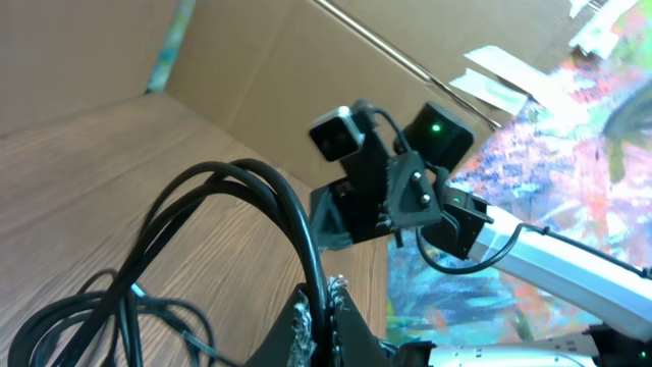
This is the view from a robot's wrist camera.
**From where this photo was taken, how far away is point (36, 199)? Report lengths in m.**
Approximately 0.508 m

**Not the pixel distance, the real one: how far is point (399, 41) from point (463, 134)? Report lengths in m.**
Approximately 0.522 m

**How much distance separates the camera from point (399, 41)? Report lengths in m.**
Approximately 0.787 m

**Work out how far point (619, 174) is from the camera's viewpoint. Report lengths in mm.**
Approximately 848 mm

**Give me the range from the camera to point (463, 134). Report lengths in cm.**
Approximately 35.2 cm

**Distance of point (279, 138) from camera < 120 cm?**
Yes

